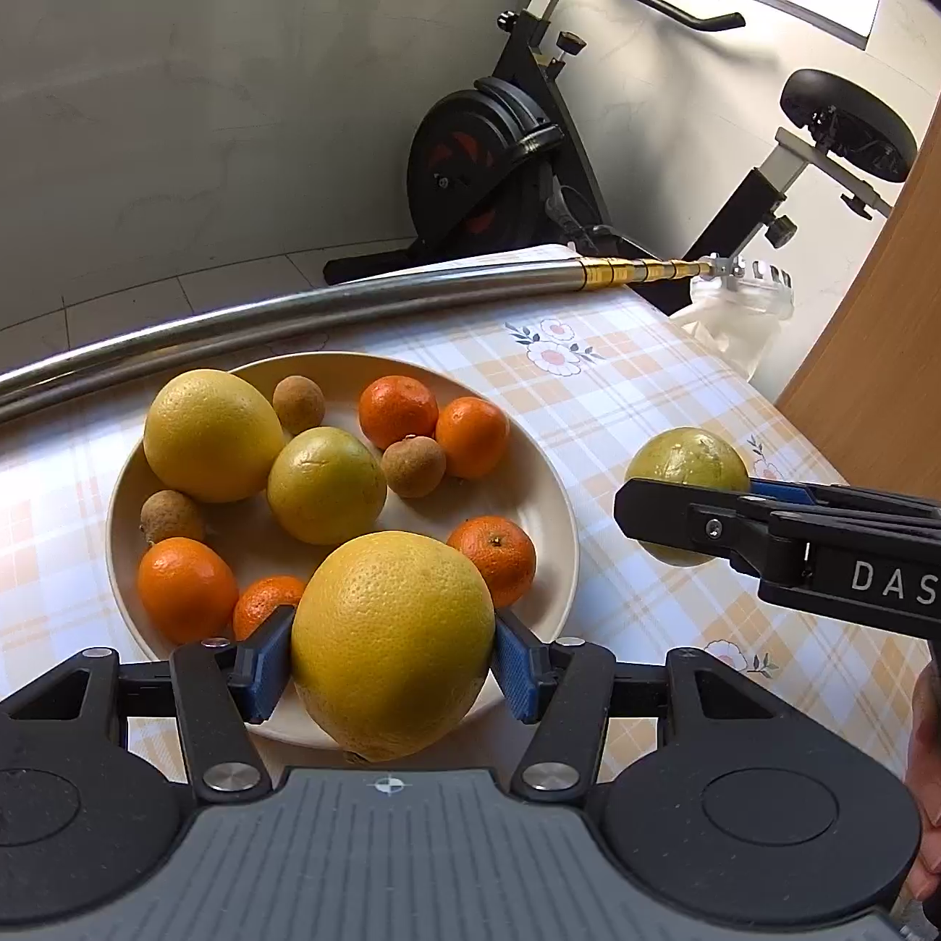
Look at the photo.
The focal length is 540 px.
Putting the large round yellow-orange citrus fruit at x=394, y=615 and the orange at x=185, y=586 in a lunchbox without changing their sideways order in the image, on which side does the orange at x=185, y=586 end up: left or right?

Left

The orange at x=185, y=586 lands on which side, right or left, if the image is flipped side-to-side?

Right

